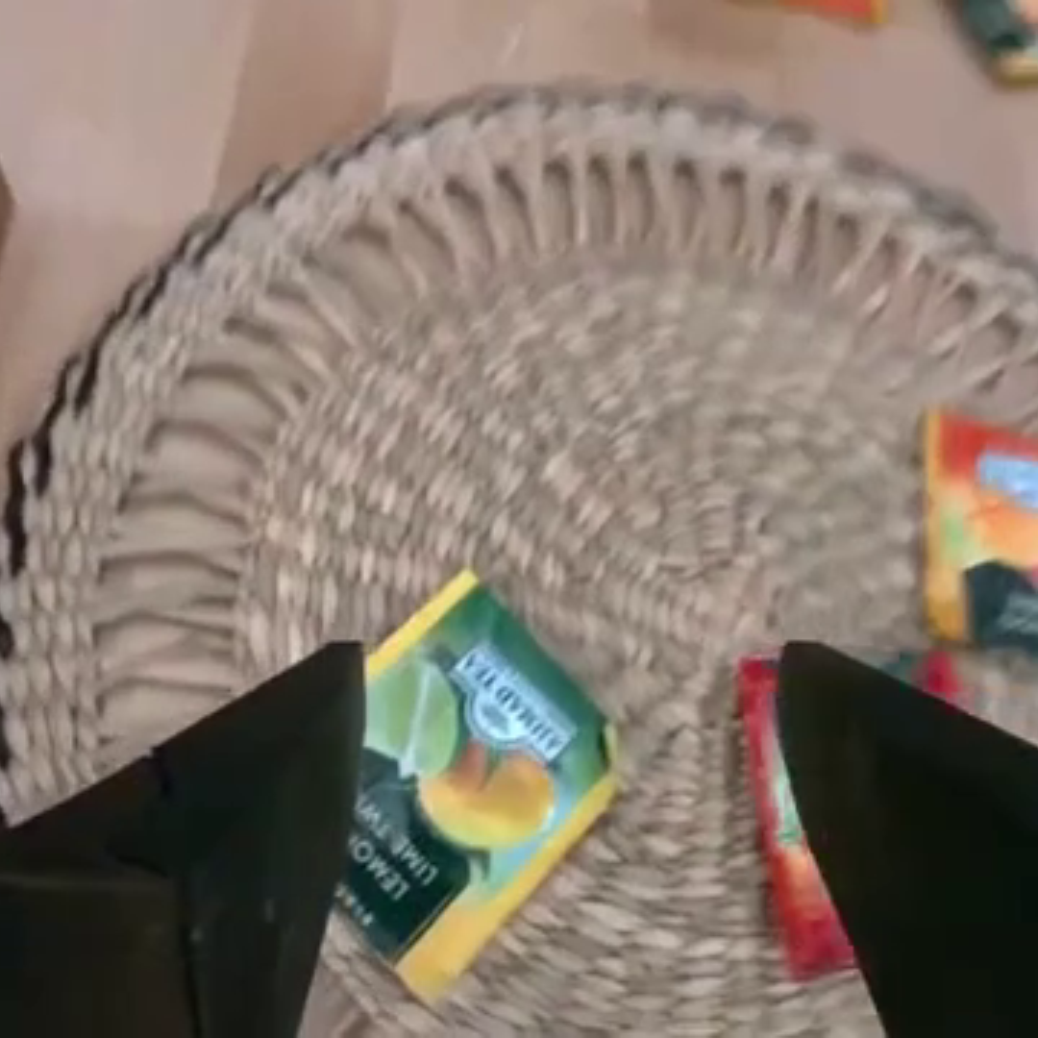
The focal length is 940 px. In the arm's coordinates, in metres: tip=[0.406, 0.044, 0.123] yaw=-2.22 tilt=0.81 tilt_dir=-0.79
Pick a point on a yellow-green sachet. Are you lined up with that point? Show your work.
Yellow-green sachet: at (462, 765)
Where the gripper would land if lowered vertically: (464, 835)
Offset right in the picture ≈ -0.001 m
Offset up in the picture ≈ 0.016 m
Picture right, in the arm's axes = (cos(yaw), sin(yaw)) = (cos(-2.22), sin(-2.22)) = (-0.605, -0.797)
Picture up, in the arm's axes = (-sin(yaw), cos(yaw)) = (0.797, -0.605)
Move = offset right × picture right + offset up × picture up = -0.001 × (-0.605, -0.797) + 0.016 × (0.797, -0.605) = (0.013, -0.009) m
Goal = tip + move = (0.406, 0.044) + (0.013, -0.009) = (0.419, 0.035) m
Length of the move = √(0.013² + (-0.009)²) = 0.016 m
Lined up (within 0.02 m)? 0.016 < 0.02, so yes
